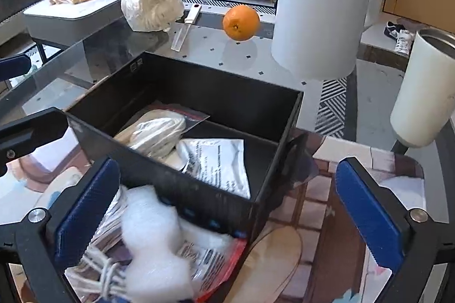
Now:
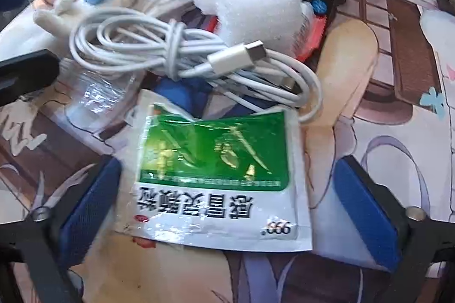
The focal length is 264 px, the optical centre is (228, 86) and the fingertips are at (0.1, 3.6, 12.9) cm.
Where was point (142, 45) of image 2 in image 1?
[86, 280]
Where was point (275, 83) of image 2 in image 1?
out of view
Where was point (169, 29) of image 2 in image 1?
[103, 270]
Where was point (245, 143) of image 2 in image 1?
out of view
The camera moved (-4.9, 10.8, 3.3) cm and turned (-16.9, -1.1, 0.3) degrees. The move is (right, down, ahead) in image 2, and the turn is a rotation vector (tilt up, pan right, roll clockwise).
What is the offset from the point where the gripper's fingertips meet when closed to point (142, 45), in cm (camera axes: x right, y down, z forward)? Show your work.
In image 1: (86, 280)
Lens distortion: too large to triangulate
Depth ~ 11.6 cm
Right of the camera ~ -4.0 cm
Down from the camera ~ -1.9 cm
Offset = (right, down, depth) - fingertips = (-4.0, -1.9, 11.6) - (0.1, 3.6, 12.9) = (-4.1, -5.5, -1.3) cm
Would closing now pinch that exact spot? no
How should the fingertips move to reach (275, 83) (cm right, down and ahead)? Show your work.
In image 1: out of view, so can't triangulate
Depth ~ 11.5 cm
Right of the camera = (x - centre x) * depth / focal length = (275 - 228) * 11.5 / 264 = 2.0 cm
Down from the camera = (y - centre y) * depth / focal length = (83 - 86) * 11.5 / 264 = -0.1 cm
Offset = (right, down, depth) - fingertips = (2.0, -0.1, 11.5) - (0.1, 3.6, 12.9) = (1.9, -3.7, -1.4) cm
Would closing now pinch that exact spot? no
